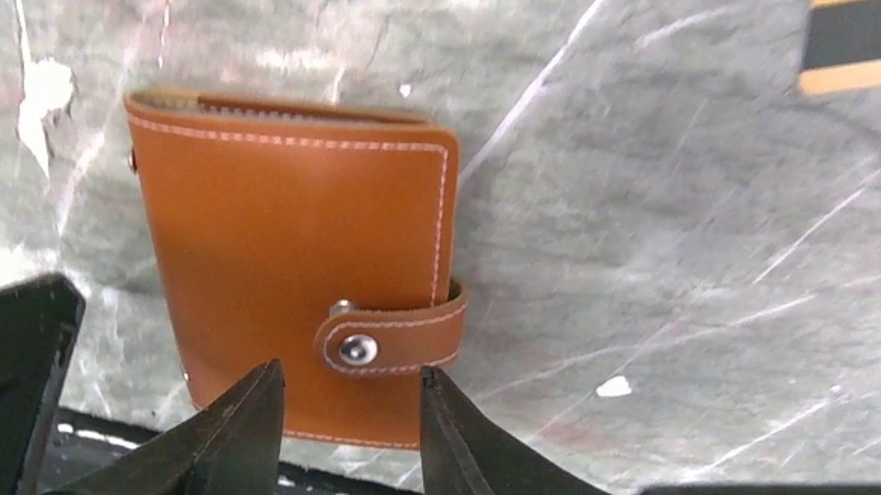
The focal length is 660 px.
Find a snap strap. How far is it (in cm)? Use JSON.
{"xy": [375, 342], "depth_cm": 16.2}
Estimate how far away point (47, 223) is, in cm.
19.0
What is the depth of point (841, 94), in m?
0.135
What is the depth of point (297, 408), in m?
0.191
